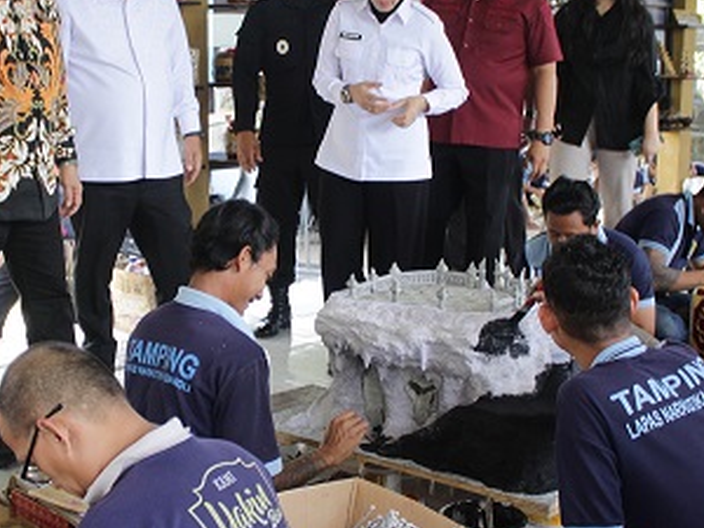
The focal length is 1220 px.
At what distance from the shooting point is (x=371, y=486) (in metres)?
2.72

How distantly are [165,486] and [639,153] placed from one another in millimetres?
4590

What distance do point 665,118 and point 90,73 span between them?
20.2ft

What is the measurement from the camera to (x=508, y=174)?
4.89 m

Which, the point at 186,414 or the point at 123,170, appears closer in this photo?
the point at 186,414

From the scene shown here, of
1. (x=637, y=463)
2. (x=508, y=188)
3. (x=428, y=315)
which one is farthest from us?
(x=508, y=188)

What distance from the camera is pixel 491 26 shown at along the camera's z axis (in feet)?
15.8

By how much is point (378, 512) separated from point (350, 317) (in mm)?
870

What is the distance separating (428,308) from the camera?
11.3 feet

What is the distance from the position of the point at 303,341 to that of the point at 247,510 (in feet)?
12.5

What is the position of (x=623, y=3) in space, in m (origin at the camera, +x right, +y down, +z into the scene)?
(1.22, -1.18, 5.62)

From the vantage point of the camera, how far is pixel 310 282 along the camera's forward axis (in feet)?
22.7

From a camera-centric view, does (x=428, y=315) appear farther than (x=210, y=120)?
No

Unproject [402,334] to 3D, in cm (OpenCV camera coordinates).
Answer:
(14, 19, 338)

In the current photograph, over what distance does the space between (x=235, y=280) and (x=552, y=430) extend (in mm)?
1138

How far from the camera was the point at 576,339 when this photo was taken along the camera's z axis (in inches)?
95.9

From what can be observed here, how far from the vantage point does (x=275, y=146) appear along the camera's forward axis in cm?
542

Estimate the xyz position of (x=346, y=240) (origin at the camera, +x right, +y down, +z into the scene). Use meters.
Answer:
(-0.02, -0.09, 4.67)

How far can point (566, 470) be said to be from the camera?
7.73 feet

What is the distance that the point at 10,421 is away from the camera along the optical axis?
178 cm

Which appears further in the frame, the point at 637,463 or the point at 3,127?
the point at 3,127

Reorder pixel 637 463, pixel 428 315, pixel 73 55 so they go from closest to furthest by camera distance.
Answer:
1. pixel 637 463
2. pixel 428 315
3. pixel 73 55

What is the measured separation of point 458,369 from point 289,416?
0.75m
